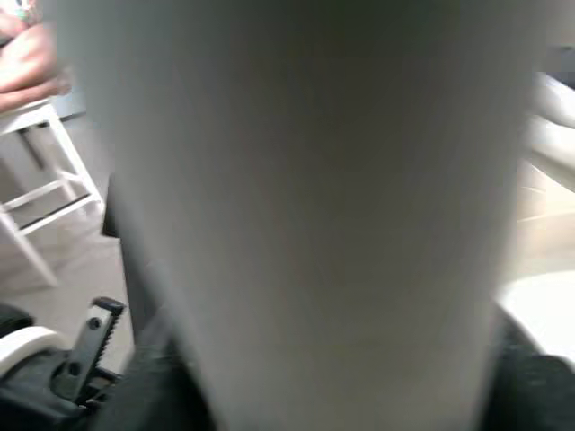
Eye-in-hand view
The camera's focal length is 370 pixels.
- Which one is farther, camera-wise: pixel (284, 137) or pixel (530, 361)?
- pixel (530, 361)
- How far does pixel (234, 277) lie from the point of view of this shot? No need to be exact.
- 2 inches
- Guess how far pixel (419, 255) is from the lens. No need to be exact.
- 2 inches
